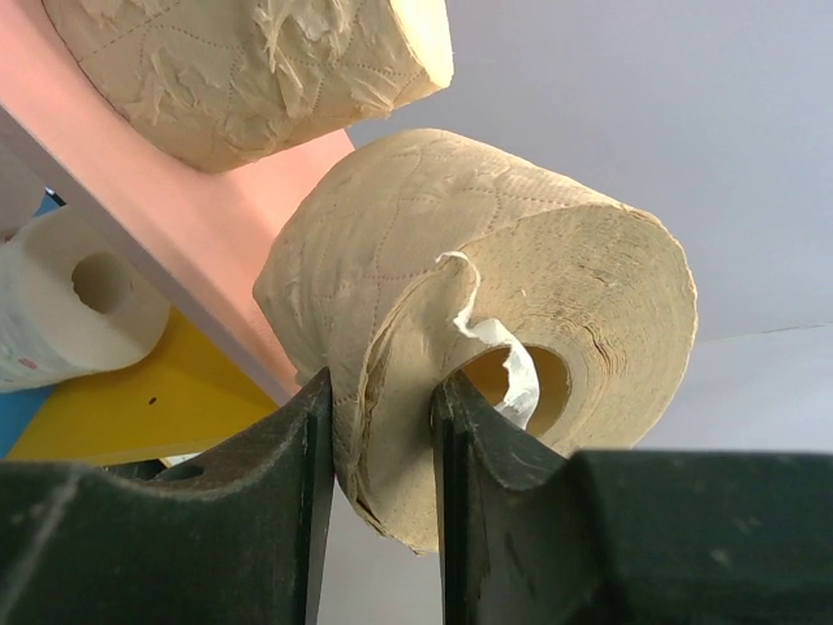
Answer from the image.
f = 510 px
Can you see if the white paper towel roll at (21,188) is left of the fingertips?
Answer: yes
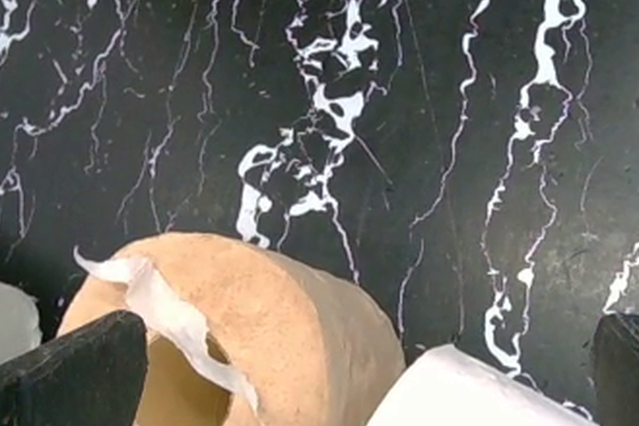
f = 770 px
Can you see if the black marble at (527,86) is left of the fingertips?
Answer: no
